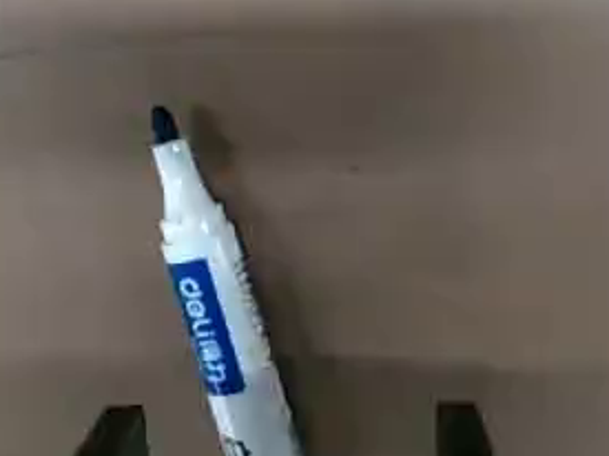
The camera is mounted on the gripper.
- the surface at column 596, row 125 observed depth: 16.0 cm
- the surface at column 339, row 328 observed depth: 18.1 cm
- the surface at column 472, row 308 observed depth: 17.4 cm
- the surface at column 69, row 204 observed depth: 18.5 cm
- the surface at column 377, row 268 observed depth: 17.6 cm
